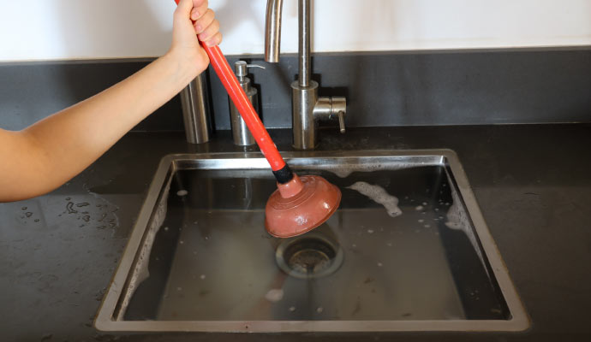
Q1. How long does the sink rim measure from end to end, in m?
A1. 0.6

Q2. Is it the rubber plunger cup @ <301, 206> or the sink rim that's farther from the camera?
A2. rubber plunger cup

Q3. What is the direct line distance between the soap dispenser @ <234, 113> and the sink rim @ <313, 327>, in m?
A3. 0.5

